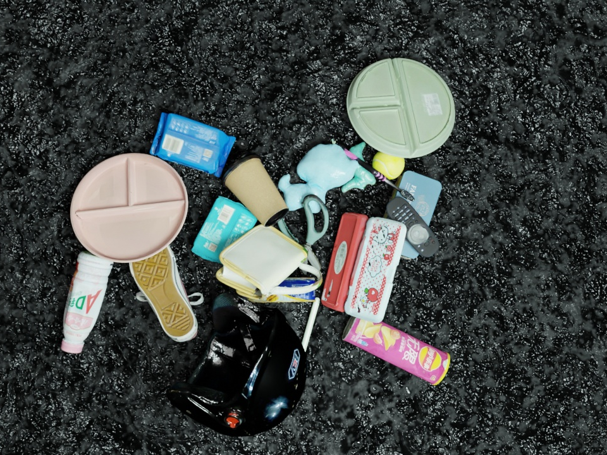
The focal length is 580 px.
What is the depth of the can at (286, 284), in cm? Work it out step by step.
Edges: (241, 295), (316, 294)
Physical size: about 15.0 cm
Size in pixels = sqrt((316 - 241)^2 + (295 - 294)^2) = 75 px
Distance from the camera = focal length * physical size / size in pixels = 580 * 15.0 / 75 = 116.0 cm
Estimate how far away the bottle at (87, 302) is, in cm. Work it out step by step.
Edges: (96, 255), (69, 353)
Physical size: about 19.9 cm
Size in pixels = sqrt((96 - 69)^2 + (353 - 255)^2) = 102 px
Distance from the camera = focal length * physical size / size in pixels = 580 * 19.9 / 102 = 113.2 cm
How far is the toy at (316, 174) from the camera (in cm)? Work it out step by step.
Edges: (286, 203), (344, 152)
Physical size: about 15.9 cm
Size in pixels = sqrt((344 - 286)^2 + (203 - 152)^2) = 77 px
Distance from the camera = focal length * physical size / size in pixels = 580 * 15.9 / 77 = 119.8 cm
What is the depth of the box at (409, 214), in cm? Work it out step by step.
Edges: (414, 172), (410, 257)
Physical size: about 17.6 cm
Size in pixels = sqrt((414 - 410)^2 + (257 - 172)^2) = 85 px
Distance from the camera = focal length * physical size / size in pixels = 580 * 17.6 / 85 = 120.1 cm
